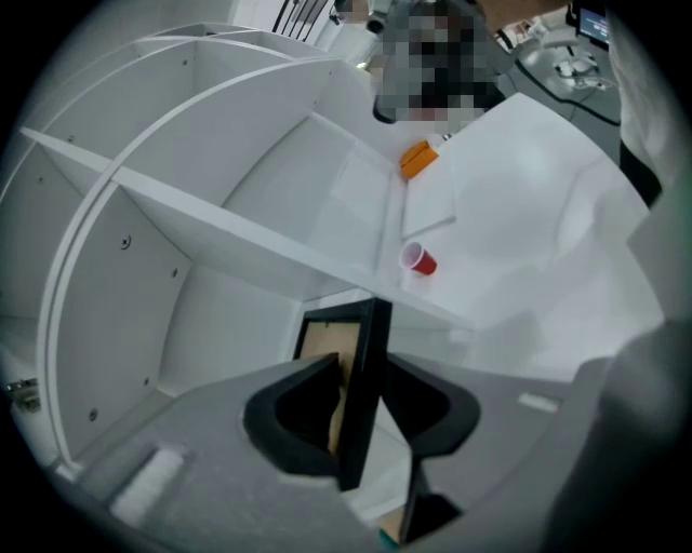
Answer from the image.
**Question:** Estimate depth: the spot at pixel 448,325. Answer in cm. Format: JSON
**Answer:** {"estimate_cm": 23.6}

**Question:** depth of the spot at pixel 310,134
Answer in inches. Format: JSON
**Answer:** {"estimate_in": 17.9}

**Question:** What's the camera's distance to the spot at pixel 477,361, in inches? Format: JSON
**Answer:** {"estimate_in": 8.7}

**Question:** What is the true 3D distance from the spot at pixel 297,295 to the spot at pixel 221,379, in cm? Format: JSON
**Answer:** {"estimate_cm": 21.7}

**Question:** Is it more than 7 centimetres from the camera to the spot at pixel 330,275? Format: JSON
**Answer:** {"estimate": true}

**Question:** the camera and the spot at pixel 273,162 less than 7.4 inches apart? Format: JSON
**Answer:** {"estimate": false}

